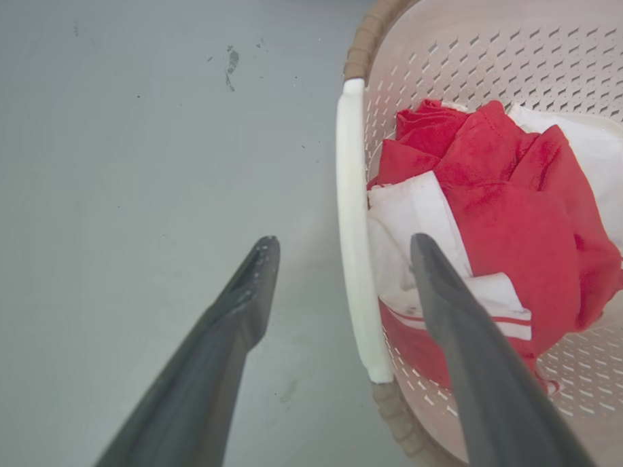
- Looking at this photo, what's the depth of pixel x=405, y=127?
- 254 millimeters from the camera.
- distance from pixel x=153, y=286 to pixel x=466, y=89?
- That's roughly 315 millimeters.
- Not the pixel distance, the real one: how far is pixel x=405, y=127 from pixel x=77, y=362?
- Best guess: 355 millimeters.
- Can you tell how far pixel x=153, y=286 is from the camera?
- 321 millimeters.
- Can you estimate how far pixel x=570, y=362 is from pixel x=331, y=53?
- About 326 millimeters.
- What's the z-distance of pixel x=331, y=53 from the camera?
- 310 millimeters.
